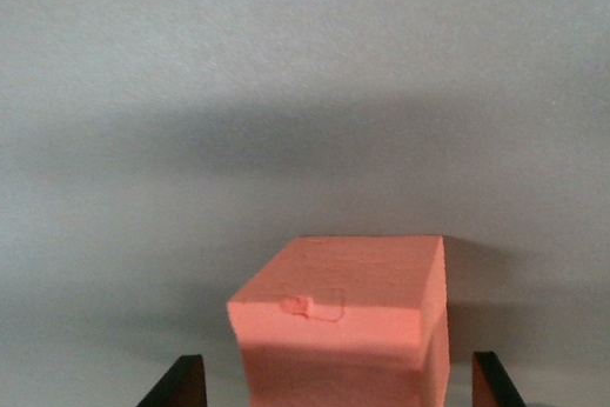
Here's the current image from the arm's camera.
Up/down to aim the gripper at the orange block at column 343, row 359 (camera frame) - up
